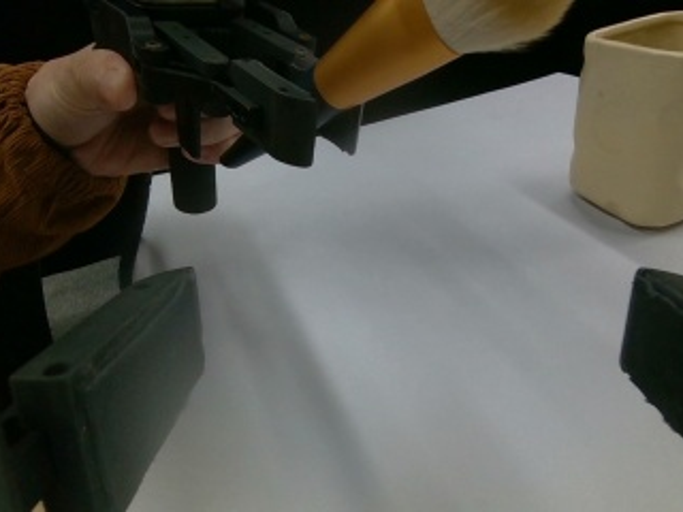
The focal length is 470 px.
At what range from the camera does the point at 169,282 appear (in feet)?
0.267

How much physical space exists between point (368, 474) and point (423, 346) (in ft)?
0.239

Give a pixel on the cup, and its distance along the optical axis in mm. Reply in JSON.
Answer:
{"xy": [666, 118], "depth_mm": 236}

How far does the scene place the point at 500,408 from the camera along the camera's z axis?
0.202 meters

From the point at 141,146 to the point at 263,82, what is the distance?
11.8cm

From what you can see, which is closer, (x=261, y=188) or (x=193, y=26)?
(x=193, y=26)

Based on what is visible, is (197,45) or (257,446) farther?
(257,446)

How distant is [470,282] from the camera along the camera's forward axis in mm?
273

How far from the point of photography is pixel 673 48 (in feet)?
0.943

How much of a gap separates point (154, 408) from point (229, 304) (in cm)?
23.0

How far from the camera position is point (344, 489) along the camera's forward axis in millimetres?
187

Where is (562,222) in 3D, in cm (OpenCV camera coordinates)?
(15.0, -2.2, 30.5)

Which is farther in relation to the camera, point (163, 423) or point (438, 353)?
point (438, 353)

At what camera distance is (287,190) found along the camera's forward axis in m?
0.415

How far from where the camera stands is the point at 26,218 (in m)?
0.242

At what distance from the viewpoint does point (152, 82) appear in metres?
0.163

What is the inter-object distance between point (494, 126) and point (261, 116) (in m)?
0.360

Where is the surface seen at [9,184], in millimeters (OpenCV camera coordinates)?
(-160, -35, 233)
